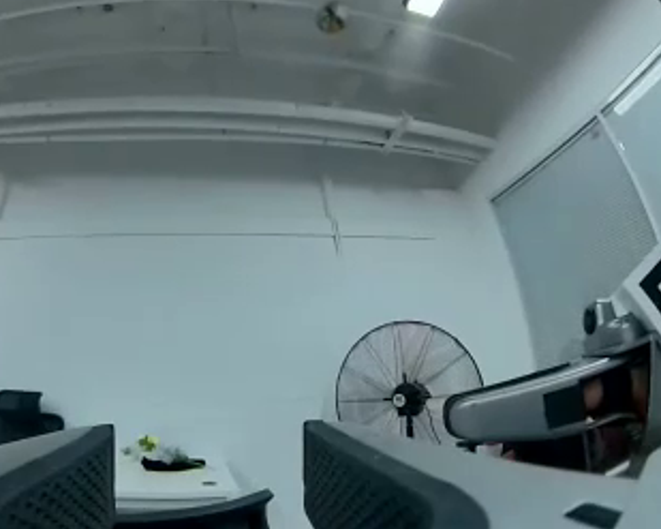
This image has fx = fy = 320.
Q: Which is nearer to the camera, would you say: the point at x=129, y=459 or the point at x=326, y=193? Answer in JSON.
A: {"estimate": "point at x=129, y=459"}
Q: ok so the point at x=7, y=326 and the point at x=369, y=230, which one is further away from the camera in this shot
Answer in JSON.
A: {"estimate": "point at x=369, y=230"}
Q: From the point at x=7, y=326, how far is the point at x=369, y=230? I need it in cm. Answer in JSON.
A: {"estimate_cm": 289}
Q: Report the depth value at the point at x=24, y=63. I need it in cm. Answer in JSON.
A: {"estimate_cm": 150}
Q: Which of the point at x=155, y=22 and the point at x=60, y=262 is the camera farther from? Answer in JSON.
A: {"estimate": "point at x=155, y=22"}
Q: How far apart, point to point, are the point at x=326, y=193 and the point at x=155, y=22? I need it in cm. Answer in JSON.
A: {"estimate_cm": 215}
